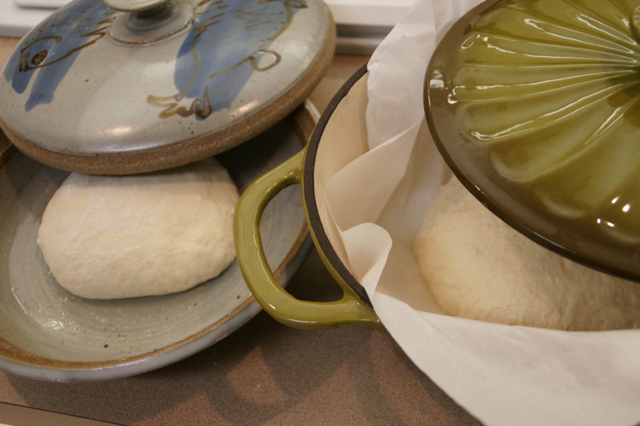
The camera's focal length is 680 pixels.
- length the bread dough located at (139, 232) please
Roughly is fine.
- Looks like 17 cm.
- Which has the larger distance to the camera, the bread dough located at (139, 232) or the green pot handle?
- The bread dough is the more distant one.
